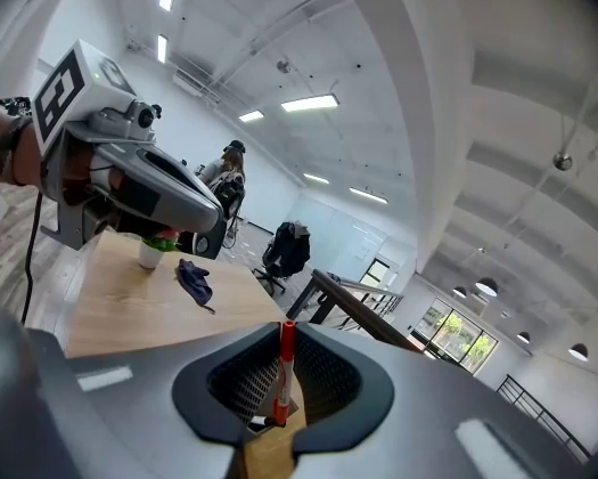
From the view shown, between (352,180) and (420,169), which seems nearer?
(420,169)

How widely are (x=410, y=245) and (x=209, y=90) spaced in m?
6.724

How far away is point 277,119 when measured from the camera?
13.838 ft

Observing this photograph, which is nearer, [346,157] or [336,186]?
[346,157]

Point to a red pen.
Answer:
(285, 373)

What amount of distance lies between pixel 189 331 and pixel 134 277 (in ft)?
0.823

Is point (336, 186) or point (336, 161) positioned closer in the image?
point (336, 161)

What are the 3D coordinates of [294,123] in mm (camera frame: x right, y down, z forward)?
(-95, -3075, 4071)

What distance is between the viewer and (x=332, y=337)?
0.086 meters

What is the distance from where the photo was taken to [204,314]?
484mm

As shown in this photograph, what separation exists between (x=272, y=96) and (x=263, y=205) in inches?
130.84

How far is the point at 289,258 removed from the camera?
2147 mm

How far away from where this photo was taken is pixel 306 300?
0.893 m

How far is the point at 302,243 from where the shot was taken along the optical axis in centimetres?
212.7

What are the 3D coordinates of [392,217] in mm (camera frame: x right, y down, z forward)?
(2653, -632, 4551)

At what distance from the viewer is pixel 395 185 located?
407.4 cm

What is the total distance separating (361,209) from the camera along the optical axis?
201.03 inches

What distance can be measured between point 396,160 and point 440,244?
3.049 meters
